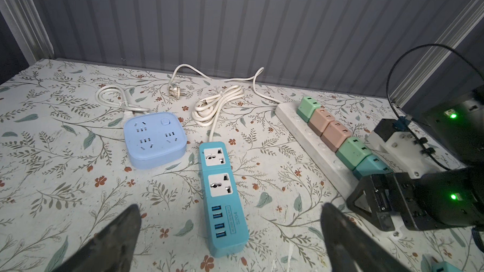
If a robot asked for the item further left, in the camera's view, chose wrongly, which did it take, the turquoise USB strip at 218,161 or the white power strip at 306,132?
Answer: the white power strip
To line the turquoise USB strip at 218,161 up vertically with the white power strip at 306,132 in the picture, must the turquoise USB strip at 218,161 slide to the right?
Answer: yes
